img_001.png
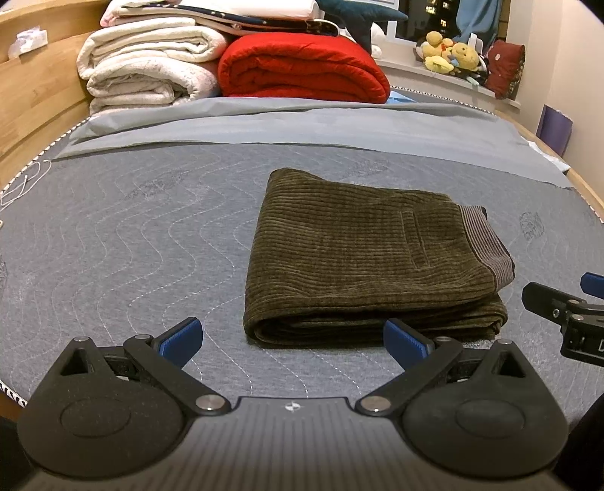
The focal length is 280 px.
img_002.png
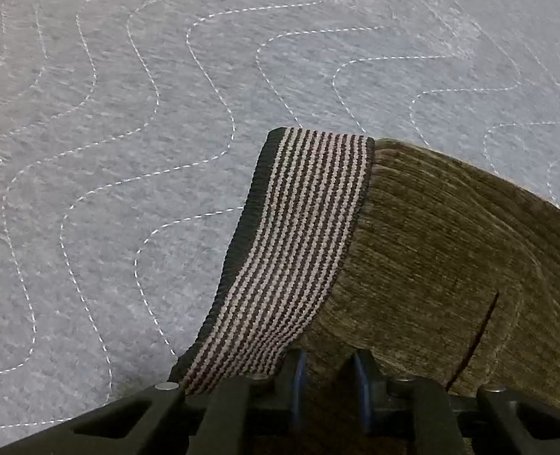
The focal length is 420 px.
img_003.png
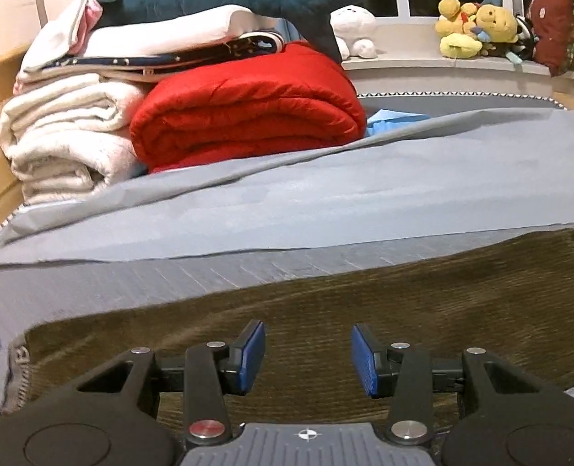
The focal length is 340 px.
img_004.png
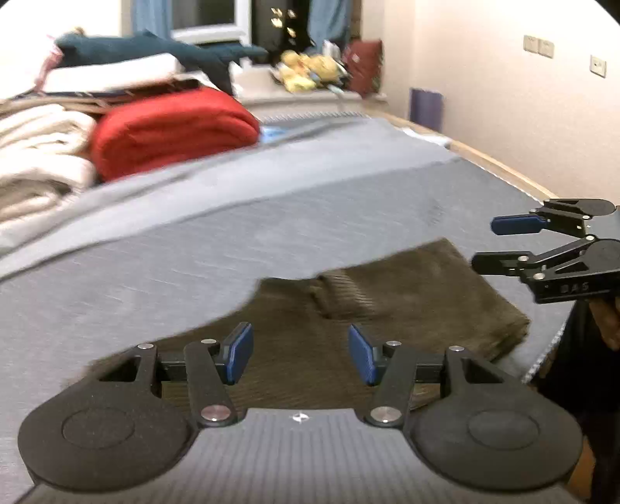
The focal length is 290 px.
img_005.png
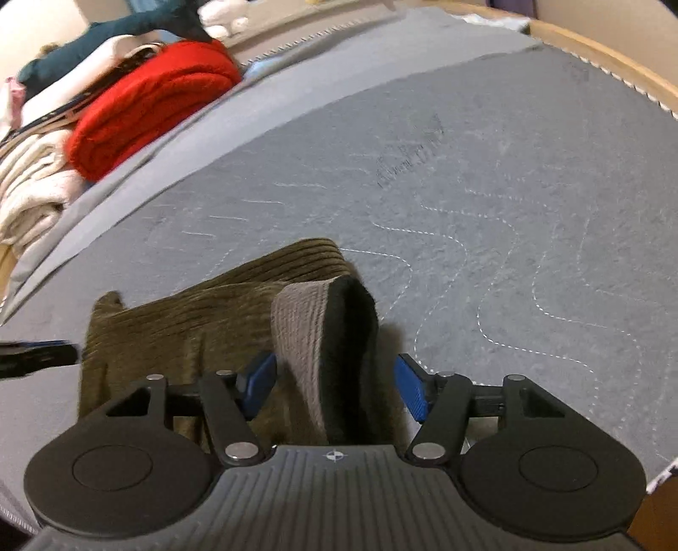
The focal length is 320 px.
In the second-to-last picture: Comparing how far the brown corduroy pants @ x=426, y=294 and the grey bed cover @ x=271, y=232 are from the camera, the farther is the grey bed cover.
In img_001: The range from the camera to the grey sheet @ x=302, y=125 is 68.6cm.
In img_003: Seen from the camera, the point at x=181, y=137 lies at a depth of 77.5cm.
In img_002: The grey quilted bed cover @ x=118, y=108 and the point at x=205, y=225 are 8.8cm apart.
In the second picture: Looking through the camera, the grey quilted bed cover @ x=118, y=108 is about 21.1cm away.
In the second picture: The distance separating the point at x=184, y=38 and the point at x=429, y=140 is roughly 15.9cm.
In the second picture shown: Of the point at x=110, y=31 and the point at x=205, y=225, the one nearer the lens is the point at x=205, y=225.
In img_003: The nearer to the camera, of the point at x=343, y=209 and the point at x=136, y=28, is the point at x=343, y=209.
